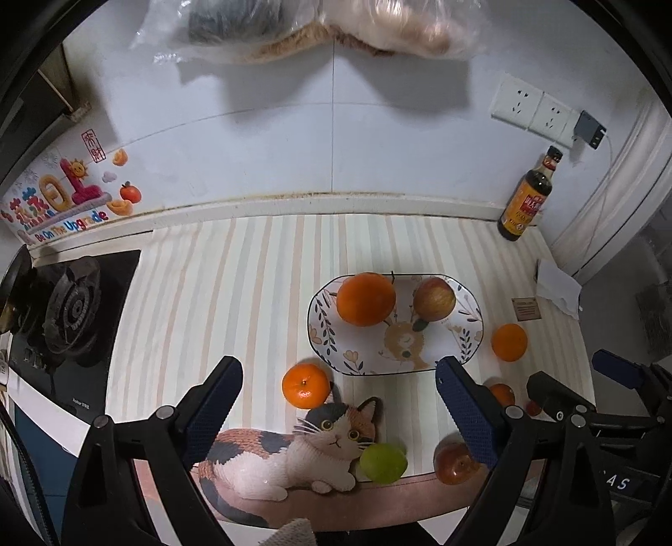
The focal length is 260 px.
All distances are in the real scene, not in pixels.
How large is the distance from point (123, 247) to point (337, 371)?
57.7cm

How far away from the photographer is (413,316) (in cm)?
39.6

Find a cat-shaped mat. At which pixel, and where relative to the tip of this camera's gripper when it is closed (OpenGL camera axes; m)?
(294,454), offset (-0.060, -0.197, -0.166)

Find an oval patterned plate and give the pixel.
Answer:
[437, 361]

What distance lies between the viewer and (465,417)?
0.258 ft

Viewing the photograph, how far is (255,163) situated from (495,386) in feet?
1.757

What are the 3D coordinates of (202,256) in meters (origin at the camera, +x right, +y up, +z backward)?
(-0.265, 0.056, -0.454)

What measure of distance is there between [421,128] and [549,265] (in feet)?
1.346

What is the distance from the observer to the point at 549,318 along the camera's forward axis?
0.401 metres

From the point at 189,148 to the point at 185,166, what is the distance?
0.042m

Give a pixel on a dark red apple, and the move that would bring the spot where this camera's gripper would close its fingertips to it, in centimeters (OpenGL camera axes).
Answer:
(455,464), offset (14.9, -19.2, -11.3)

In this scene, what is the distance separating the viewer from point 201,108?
289mm

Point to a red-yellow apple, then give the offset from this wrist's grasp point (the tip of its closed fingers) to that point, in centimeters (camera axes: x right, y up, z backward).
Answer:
[434, 299], offset (13.7, 1.5, -21.6)

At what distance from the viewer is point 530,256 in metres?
0.479

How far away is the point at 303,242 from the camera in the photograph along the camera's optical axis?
47.4 centimetres

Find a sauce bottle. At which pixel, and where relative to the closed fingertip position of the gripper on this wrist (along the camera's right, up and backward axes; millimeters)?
(527, 198), offset (383, 212, -265)

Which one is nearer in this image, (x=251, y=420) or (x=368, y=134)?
(x=251, y=420)

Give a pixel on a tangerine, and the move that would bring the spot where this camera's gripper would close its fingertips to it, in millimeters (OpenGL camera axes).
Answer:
[305, 387], offset (-40, -92, -173)

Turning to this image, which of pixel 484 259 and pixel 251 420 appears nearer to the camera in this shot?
pixel 251 420

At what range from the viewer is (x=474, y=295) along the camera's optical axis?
0.425 metres

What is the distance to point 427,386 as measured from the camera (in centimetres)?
34.7

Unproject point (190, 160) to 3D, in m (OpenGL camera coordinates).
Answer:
(-0.268, 0.228, -0.373)

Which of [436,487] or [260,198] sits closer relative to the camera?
[436,487]
